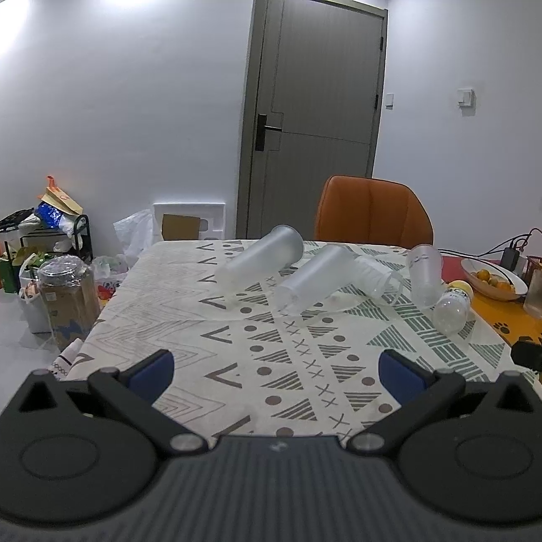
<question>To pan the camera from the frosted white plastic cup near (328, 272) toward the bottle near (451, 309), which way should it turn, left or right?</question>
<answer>Right.</answer>
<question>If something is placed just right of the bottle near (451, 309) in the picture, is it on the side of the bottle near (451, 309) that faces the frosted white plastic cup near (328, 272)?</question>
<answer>No.</answer>
